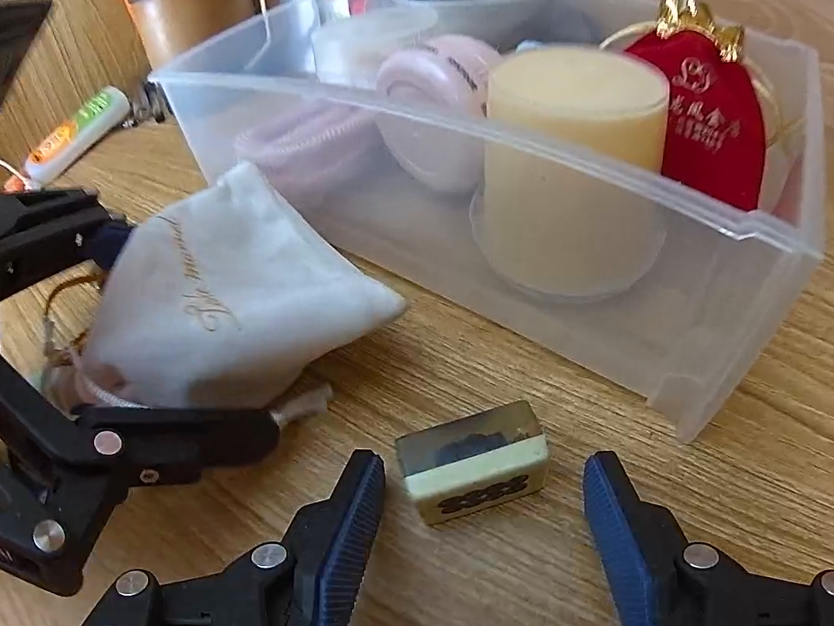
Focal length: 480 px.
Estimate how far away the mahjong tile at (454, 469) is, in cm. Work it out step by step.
True size ≈ 3.4 cm
Endpoints: (404, 486), (547, 438)
Size in the image = √((547 - 404)² + (486 - 438)²) = 151 px
Distance from the camera = focal length × true size / size in the image = 480 × 3.4 / 151 = 10.8 cm
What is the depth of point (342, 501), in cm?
9.4
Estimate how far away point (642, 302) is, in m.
0.11
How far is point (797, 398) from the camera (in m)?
0.14
